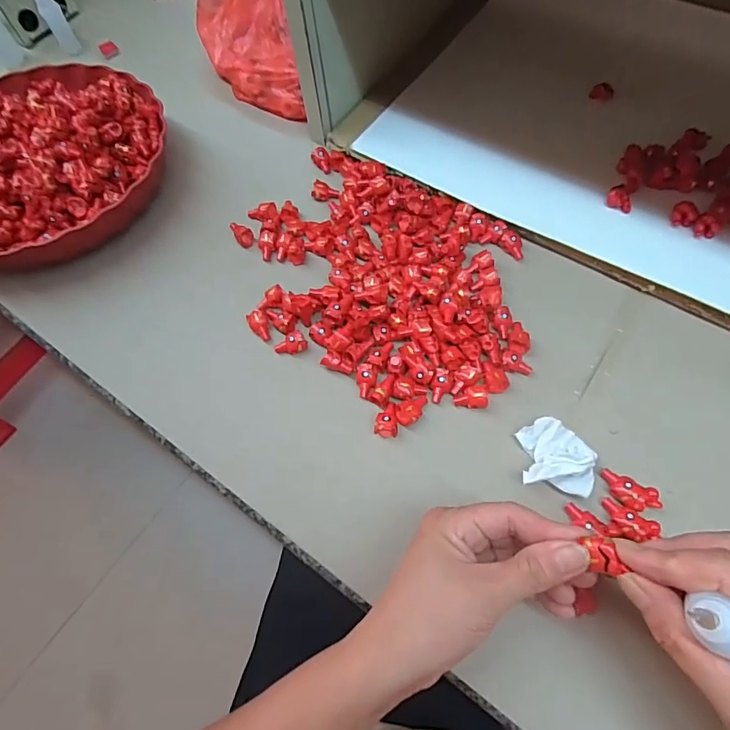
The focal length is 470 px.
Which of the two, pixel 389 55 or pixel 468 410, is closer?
pixel 468 410

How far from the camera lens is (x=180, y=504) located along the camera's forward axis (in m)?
0.965

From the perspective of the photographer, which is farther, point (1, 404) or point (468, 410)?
point (1, 404)

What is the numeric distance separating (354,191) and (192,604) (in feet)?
2.927

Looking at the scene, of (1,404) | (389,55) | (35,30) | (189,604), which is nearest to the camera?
(389,55)

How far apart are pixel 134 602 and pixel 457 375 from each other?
83.5cm

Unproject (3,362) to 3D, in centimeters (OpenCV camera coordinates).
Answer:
(-88.6, -0.7, 117.2)

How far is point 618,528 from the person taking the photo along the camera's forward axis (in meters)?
0.299

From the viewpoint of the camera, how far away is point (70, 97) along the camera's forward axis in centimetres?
45.9

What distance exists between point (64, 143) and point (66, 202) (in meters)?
0.062

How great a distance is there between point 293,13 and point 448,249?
0.229m

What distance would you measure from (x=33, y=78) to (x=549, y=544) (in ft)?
2.131

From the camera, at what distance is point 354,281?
39.1 centimetres

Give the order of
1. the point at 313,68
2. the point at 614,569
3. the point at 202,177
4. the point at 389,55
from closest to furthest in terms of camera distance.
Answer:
the point at 614,569 → the point at 313,68 → the point at 389,55 → the point at 202,177

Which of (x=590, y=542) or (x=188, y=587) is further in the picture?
(x=188, y=587)

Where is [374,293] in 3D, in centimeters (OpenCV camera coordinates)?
(0.8, -5.8, 37.5)

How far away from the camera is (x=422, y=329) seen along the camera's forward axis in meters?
0.360

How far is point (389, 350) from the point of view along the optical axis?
0.371 meters

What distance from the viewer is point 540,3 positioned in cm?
53.8

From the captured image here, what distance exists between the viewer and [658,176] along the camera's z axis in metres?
0.398

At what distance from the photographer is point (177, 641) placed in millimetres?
940

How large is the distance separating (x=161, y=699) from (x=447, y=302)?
38.58 inches

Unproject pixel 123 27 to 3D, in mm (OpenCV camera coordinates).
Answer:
(-337, -473, 647)
